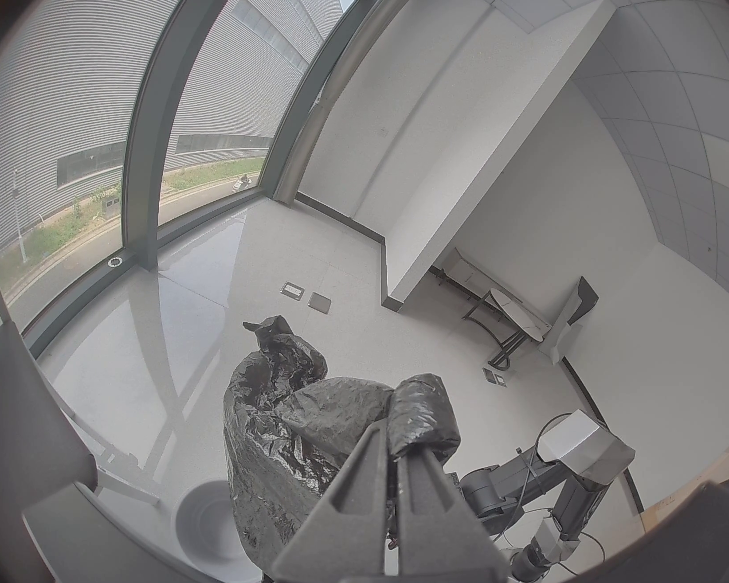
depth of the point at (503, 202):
7.4 feet
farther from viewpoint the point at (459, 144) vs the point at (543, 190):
the point at (543, 190)
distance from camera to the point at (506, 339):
7.7 feet
